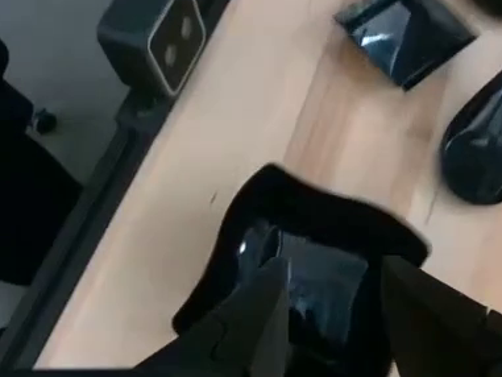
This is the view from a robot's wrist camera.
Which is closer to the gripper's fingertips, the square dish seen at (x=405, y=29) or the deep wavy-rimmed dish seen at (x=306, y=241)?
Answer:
the deep wavy-rimmed dish
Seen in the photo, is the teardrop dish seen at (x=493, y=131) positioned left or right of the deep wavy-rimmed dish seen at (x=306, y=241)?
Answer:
right
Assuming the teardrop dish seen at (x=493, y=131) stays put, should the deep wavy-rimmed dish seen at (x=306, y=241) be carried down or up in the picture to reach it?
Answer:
up
